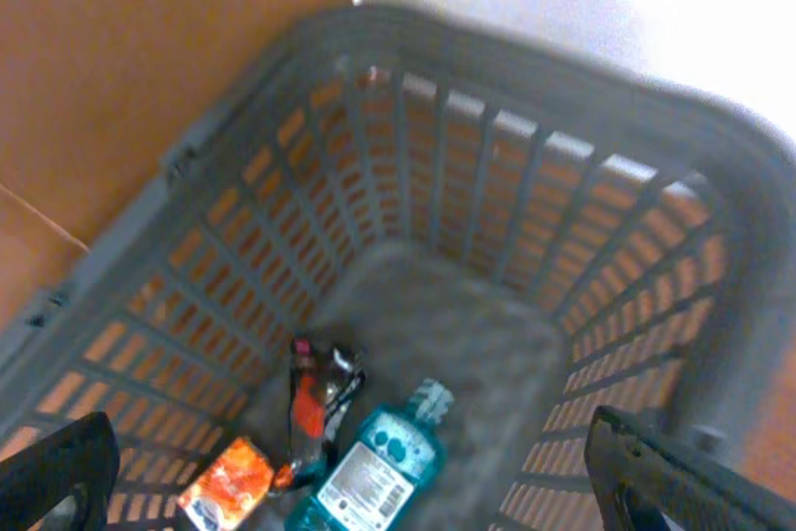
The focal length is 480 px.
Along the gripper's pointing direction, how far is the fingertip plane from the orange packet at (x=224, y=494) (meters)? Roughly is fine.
Roughly 0.21 m.

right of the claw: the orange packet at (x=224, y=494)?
no

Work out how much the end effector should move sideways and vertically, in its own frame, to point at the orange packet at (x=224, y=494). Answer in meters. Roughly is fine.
Left by 0.11 m, down by 0.28 m.

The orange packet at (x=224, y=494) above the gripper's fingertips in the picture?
No.

